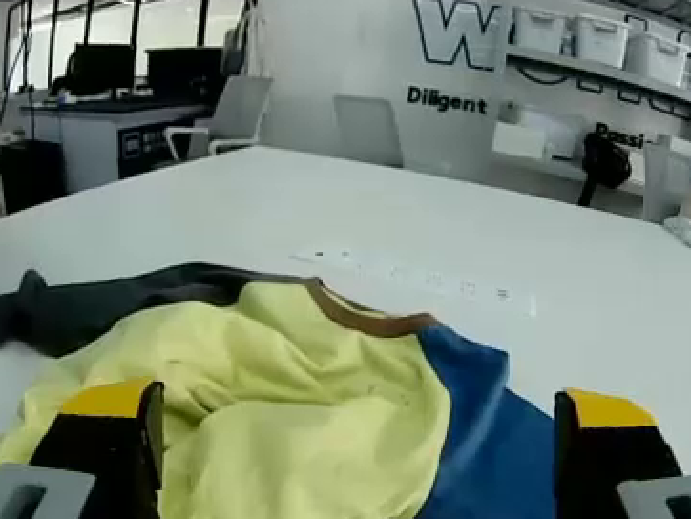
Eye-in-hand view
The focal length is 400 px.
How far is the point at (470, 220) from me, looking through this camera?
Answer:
0.699 m
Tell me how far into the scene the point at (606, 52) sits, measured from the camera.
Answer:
1.470 m
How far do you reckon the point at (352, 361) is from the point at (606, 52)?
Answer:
2.019 m
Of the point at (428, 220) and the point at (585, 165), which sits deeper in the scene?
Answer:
The point at (585, 165)
